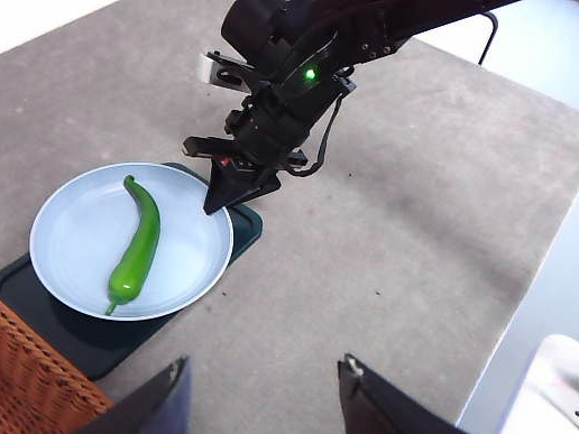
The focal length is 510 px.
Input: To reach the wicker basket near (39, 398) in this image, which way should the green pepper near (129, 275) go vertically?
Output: down
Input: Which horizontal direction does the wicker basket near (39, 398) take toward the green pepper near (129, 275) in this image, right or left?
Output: right
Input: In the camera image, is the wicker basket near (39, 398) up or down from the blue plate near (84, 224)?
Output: down
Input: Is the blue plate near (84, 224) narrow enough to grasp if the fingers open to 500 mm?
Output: yes
